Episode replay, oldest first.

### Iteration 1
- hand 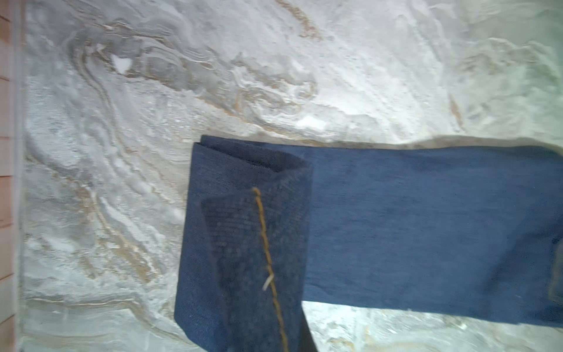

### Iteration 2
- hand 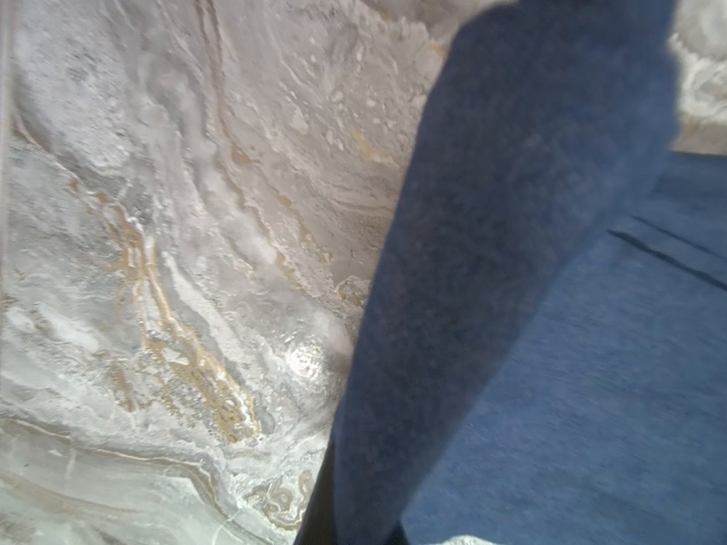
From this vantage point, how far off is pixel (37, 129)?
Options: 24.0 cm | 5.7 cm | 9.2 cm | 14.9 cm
14.9 cm
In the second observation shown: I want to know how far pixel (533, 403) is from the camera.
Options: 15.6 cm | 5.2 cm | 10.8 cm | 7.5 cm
15.6 cm
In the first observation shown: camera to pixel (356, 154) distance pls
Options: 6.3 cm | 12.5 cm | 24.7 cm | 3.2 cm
24.7 cm
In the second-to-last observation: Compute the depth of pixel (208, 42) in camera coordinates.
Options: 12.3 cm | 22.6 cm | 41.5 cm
22.6 cm
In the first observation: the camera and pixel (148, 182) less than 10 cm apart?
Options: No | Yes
No
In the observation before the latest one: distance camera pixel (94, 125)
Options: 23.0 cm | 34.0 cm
23.0 cm
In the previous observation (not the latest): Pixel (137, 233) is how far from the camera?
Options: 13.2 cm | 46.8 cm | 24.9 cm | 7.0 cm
24.9 cm
